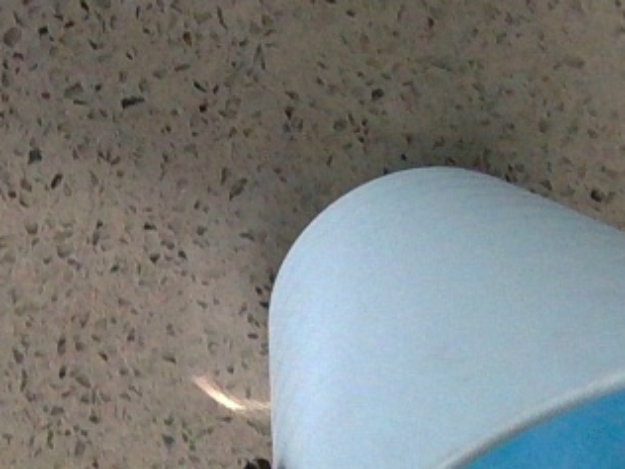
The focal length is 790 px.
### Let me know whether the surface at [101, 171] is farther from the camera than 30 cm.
no

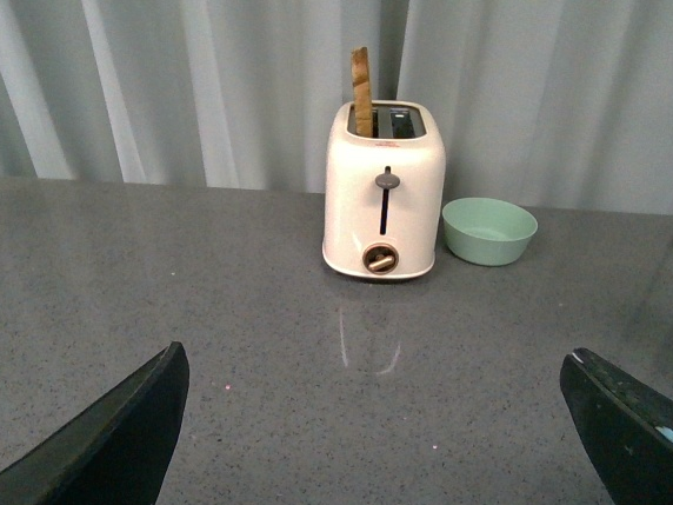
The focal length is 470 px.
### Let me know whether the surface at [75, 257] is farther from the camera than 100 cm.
no

